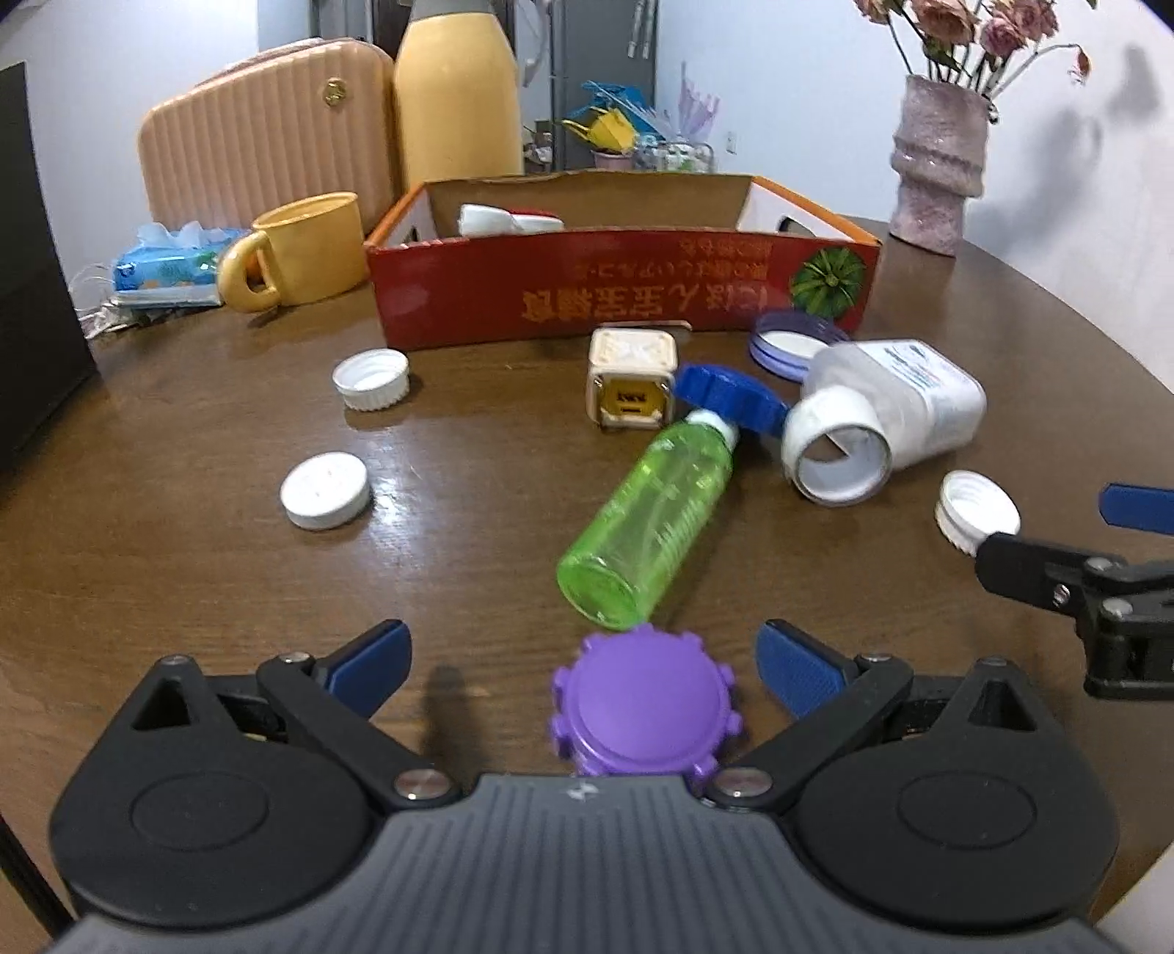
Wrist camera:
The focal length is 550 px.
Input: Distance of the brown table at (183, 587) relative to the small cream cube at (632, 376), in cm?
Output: Straight line: 22cm.
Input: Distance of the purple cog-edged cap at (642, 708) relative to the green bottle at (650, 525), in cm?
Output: Straight line: 7cm.
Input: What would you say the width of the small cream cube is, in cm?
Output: The small cream cube: about 4cm.
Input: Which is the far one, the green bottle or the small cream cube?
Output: The small cream cube, by depth.
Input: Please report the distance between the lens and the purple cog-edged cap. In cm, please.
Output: I'd say 12cm.
